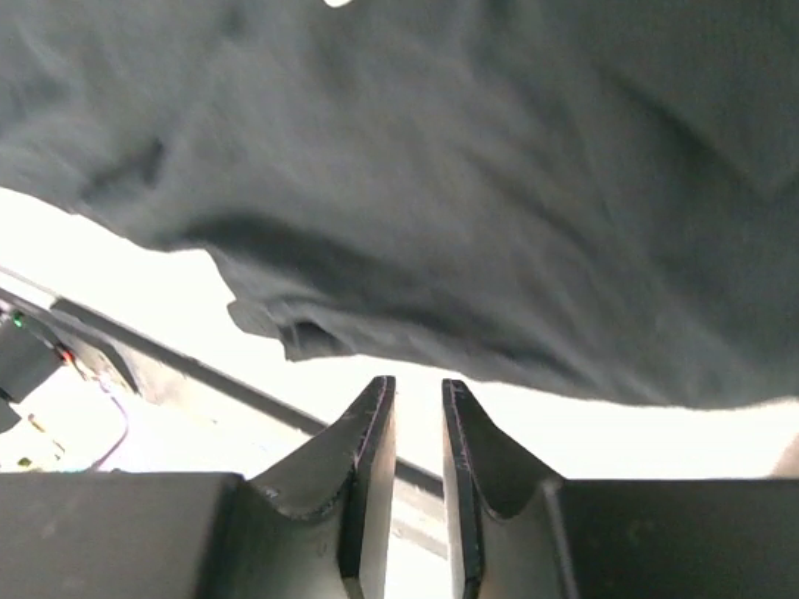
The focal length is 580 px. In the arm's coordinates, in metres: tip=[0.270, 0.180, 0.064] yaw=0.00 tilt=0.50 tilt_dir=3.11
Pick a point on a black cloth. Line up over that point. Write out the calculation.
Black cloth: pixel (577, 178)
Spot straight below the gripper: (491, 274)
Offset right in the picture ≈ 0.019 m
Offset up in the picture ≈ 0.042 m
Picture right, in the arm's axes = (cos(yaw), sin(yaw)) = (cos(0.00), sin(0.00)) = (1.000, 0.000)
Picture up, in the arm's axes = (-sin(yaw), cos(yaw)) = (0.000, 1.000)
Move = offset right · picture right + offset up · picture up = 0.019 · (1.000, 0.000) + 0.042 · (0.000, 1.000) = (0.019, 0.042) m
Target = tip + move = (0.270, 0.180) + (0.019, 0.042) = (0.289, 0.222) m
Distance to move = √(0.019² + 0.042²) = 0.046 m
Lined up before the move (within 0.02 m)? 0.046 ≥ 0.02, so no
